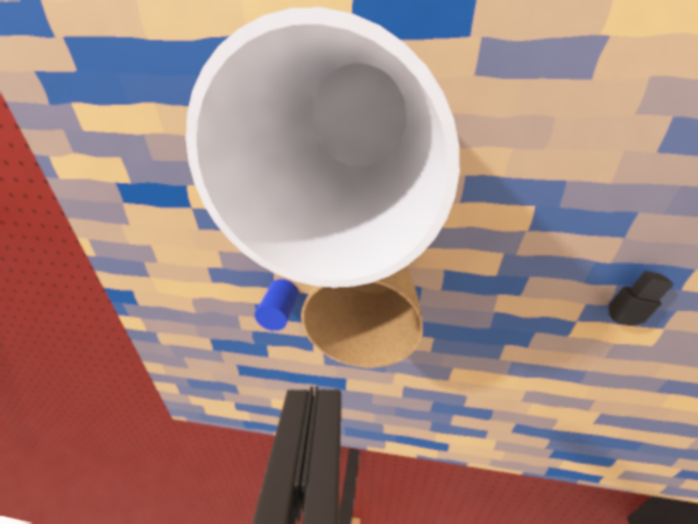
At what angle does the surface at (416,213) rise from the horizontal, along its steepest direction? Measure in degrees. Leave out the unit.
82
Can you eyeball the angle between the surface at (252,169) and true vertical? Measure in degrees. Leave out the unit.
7
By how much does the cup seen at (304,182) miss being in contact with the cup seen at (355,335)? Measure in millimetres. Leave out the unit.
28
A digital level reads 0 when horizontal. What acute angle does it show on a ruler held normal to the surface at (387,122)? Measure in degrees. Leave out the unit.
90
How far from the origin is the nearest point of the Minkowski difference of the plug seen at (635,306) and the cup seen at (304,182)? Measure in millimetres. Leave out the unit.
160
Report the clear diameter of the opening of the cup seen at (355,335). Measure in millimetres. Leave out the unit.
65
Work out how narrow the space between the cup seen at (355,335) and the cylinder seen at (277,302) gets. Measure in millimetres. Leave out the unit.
30
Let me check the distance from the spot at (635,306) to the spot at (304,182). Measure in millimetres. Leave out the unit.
210
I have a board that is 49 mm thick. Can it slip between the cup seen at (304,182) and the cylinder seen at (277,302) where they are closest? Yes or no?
yes
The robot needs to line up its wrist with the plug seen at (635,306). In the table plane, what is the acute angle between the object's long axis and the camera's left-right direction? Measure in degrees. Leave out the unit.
82
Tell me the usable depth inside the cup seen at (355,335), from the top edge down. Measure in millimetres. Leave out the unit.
57
